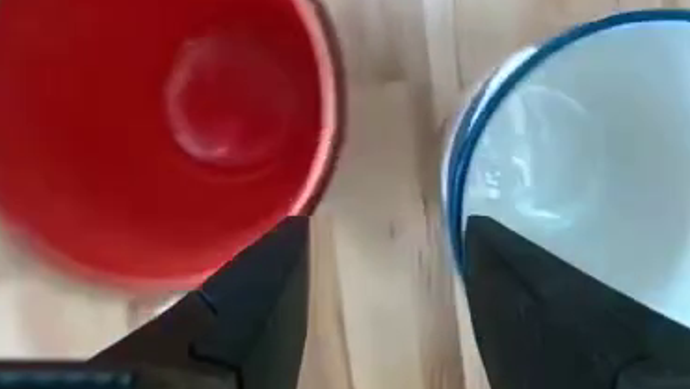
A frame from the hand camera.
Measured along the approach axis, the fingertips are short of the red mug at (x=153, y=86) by 4 inches.
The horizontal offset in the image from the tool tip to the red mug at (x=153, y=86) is 3 inches left.
